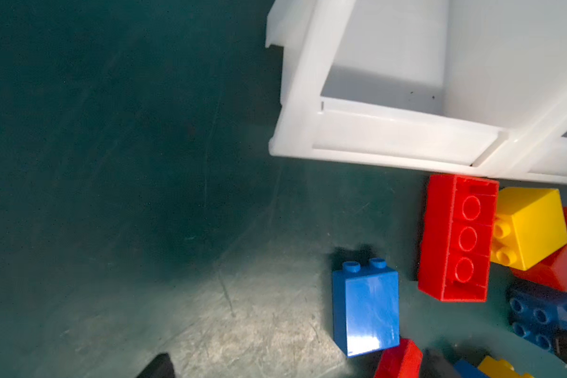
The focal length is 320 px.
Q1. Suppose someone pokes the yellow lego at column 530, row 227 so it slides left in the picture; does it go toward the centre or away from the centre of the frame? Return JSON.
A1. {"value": "toward the centre"}

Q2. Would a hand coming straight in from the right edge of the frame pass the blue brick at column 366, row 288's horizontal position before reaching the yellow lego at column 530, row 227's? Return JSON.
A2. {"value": "no"}

